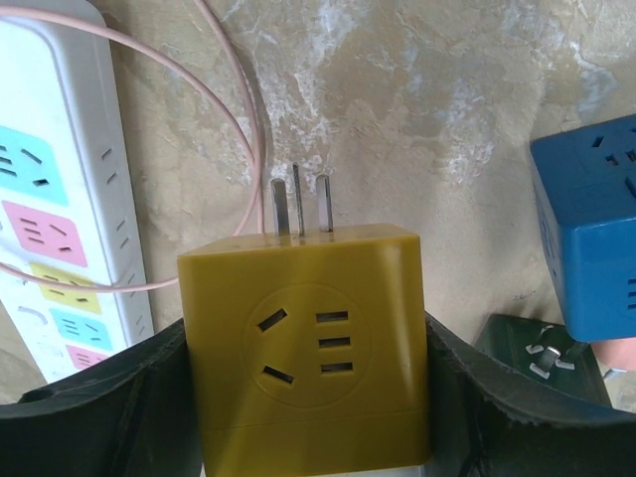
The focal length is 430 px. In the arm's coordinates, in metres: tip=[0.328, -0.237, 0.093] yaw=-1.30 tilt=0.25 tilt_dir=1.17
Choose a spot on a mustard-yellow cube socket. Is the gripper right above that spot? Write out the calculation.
Mustard-yellow cube socket: at (305, 343)
Where the gripper would land: (354, 193)
Gap right in the picture: about 0.006 m (as if seen from straight overhead; perspective puts the point's pixel left of the landing spot)
Gap up in the picture: about 0.030 m (as if seen from straight overhead; perspective puts the point's pixel below the landing spot)
Picture right, in the arm's axes = (cos(yaw), sin(yaw)) = (cos(-1.30), sin(-1.30)) = (0.267, -0.964)
Picture up, in the arm's axes = (-sin(yaw), cos(yaw)) = (0.964, 0.267)
Move = gap right * picture right + gap up * picture up = 0.006 * (0.267, -0.964) + 0.030 * (0.964, 0.267) = (0.031, 0.002) m
New position = tip + move = (0.328, -0.237) + (0.031, 0.002) = (0.359, -0.235) m
Distance to move = sqrt(0.031^2 + 0.002^2) = 0.031 m
Lined up (within 0.02 m)? 0.031 >= 0.02, so no
